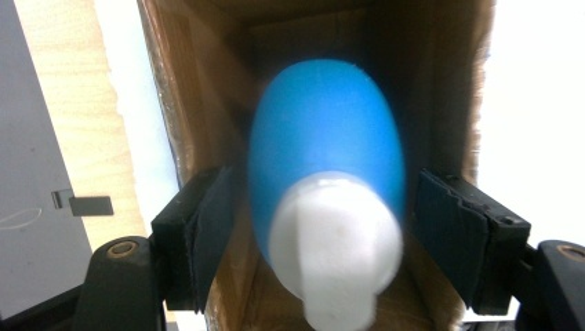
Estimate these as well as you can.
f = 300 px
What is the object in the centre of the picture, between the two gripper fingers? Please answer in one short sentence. It is a blue bottle with a white top.
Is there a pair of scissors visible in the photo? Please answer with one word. No
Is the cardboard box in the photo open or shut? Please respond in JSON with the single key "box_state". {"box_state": "open"}
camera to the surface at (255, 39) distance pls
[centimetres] 24.0 cm
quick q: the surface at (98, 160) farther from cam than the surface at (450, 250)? yes
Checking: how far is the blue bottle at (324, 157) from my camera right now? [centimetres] 8.0 cm
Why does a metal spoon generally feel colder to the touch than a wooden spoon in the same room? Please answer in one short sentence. Metal conducts heat away from the hand more quickly than wood does.
